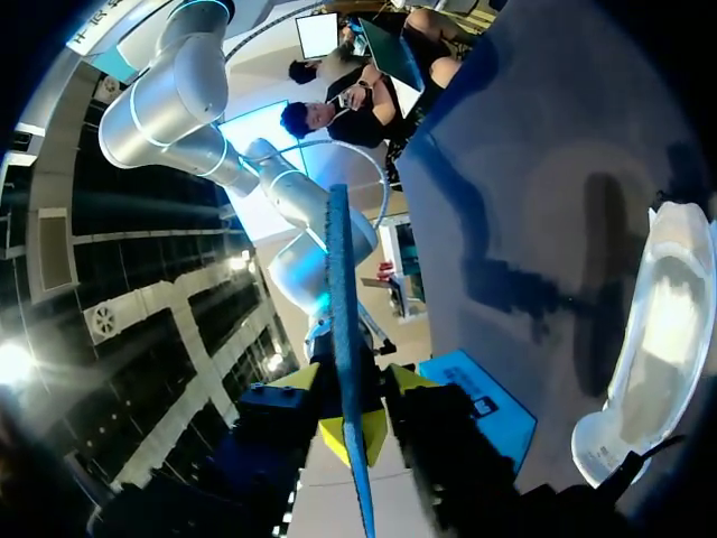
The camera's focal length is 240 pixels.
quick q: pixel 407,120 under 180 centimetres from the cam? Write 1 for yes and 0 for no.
1
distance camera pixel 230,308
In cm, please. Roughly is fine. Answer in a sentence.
The camera sees pixel 230,308 at a depth of 531 centimetres.
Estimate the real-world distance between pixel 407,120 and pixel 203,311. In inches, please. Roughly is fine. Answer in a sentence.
The Euclidean distance from pixel 407,120 to pixel 203,311 measures 203 inches.
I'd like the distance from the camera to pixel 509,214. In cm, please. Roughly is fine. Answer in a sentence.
The range from the camera to pixel 509,214 is 32 centimetres.
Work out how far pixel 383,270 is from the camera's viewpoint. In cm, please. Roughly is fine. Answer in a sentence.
Seen from the camera, pixel 383,270 lies at a depth of 179 centimetres.
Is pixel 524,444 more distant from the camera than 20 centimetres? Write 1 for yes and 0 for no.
1
